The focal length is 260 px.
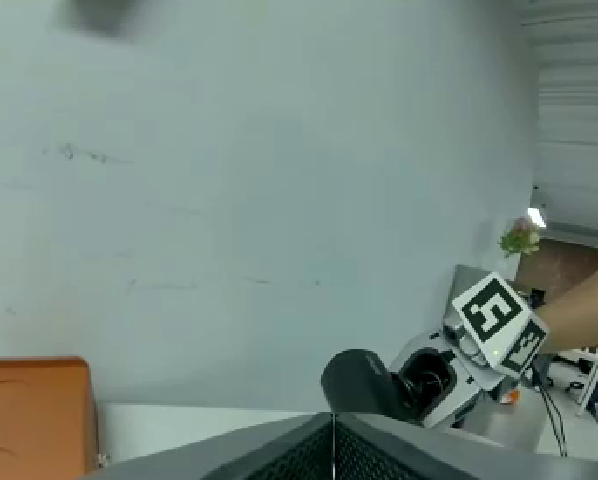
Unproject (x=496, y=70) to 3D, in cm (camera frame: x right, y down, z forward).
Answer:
(76.8, -73.4, 83.9)

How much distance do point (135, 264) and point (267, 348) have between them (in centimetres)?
24.1

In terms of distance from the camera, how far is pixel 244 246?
15.20 inches

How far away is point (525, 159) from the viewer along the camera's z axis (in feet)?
3.778

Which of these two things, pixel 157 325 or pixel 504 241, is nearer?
pixel 157 325

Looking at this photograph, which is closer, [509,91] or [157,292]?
[157,292]

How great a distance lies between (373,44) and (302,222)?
0.401m

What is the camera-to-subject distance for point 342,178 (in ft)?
1.547

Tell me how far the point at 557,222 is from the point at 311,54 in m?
5.904

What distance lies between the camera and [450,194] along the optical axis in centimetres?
69.1

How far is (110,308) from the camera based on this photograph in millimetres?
292

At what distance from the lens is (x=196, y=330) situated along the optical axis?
352mm

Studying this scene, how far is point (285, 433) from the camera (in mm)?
80

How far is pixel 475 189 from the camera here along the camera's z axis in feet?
2.578

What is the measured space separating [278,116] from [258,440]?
1.343 ft

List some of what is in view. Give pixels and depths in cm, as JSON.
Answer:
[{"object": "hair dryer", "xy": [368, 383], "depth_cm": 21.2}]

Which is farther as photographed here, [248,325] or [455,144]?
[455,144]

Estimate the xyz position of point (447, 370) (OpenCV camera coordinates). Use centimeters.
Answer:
(16.3, 14.2, 23.8)
